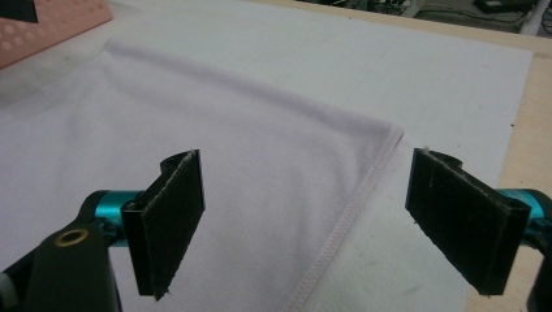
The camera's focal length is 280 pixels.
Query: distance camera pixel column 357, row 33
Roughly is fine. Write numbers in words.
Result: Thirty-four centimetres.
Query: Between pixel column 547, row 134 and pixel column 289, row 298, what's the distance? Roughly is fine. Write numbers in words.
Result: Twenty-five centimetres.
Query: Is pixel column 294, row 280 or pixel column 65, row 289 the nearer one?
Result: Pixel column 65, row 289.
